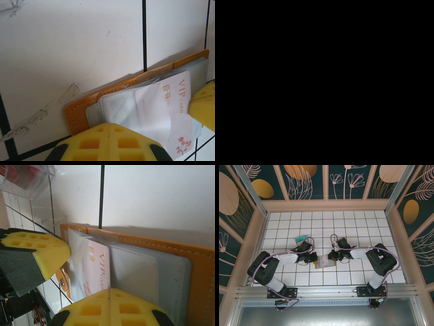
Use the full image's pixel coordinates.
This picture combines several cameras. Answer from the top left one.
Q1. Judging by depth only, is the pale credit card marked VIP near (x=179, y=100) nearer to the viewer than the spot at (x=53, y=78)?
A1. No

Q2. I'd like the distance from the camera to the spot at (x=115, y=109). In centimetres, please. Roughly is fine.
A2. 9 cm

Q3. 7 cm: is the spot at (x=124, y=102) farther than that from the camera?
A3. Yes

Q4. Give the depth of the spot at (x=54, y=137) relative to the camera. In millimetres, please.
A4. 80 mm

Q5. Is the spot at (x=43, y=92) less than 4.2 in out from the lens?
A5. Yes

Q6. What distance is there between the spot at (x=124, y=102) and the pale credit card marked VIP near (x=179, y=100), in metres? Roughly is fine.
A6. 0.06 m

